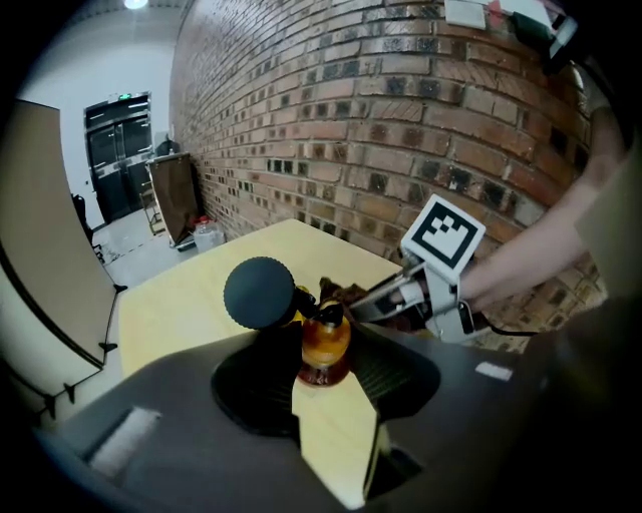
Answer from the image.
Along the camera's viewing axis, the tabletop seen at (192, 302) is 9.4in out.
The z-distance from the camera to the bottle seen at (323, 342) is 3.5in.
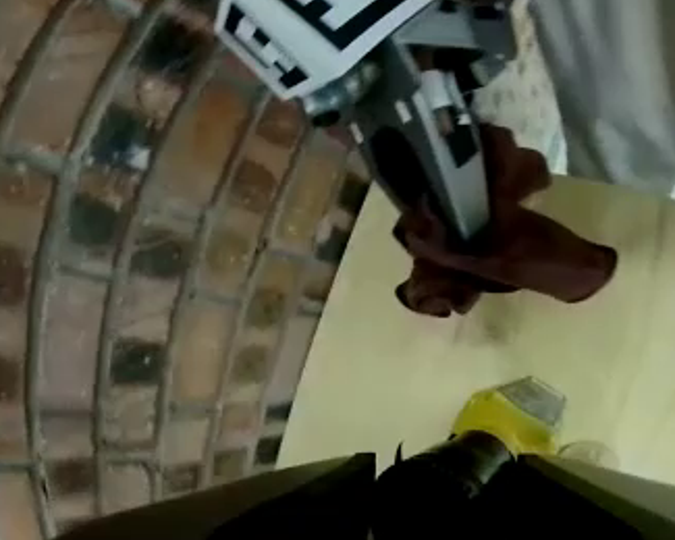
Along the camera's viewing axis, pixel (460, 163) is 6.1in out.
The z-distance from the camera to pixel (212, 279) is 12.2in.
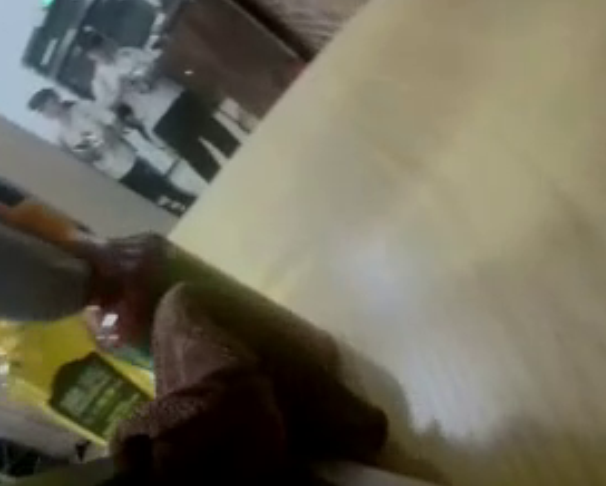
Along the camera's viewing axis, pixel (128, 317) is 4.3in out.
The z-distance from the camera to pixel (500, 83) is 7.1in.
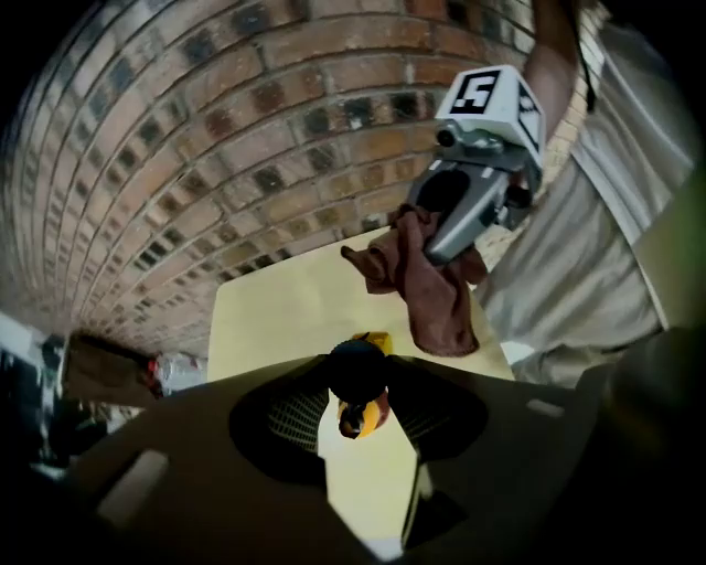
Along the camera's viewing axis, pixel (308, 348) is 11.4in out.
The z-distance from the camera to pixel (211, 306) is 19.1in.
